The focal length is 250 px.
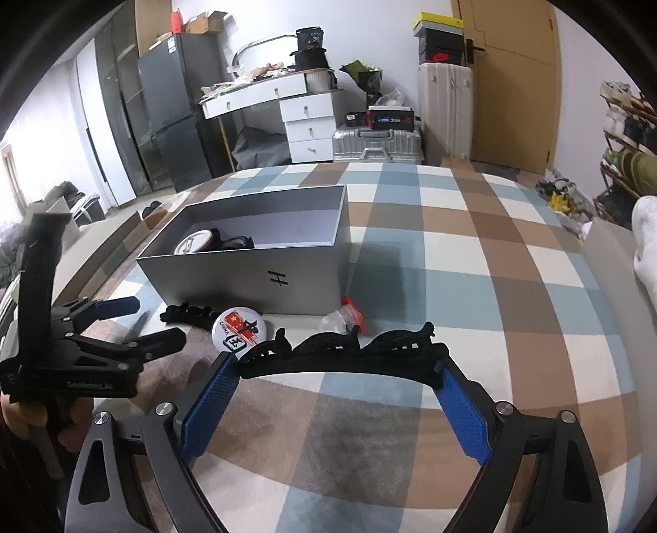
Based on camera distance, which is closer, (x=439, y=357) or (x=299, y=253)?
(x=439, y=357)

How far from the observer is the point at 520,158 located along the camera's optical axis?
1440mm

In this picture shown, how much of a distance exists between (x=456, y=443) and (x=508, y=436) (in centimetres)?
8.0

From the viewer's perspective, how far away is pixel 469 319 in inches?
6.80

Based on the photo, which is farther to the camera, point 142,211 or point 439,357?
point 142,211

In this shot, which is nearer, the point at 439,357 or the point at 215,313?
the point at 439,357

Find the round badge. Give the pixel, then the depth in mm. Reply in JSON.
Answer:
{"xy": [238, 329], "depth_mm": 175}

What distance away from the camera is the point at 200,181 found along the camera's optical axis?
1743 millimetres

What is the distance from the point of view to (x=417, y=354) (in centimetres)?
9.8

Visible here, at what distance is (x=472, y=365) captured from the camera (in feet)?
0.481

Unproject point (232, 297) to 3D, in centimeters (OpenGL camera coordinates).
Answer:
(-8.4, -1.0, -19.2)

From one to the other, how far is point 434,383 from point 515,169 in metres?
2.241

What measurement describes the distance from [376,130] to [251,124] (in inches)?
50.56

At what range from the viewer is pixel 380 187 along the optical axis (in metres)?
0.350

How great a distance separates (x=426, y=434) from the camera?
0.394 feet

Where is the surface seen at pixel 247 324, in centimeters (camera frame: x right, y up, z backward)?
(-6.5, -3.0, -17.8)

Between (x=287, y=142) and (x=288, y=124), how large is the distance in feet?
0.769

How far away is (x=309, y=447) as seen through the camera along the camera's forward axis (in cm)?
12.3

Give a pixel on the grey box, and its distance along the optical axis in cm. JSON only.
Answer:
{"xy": [277, 279], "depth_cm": 17.5}
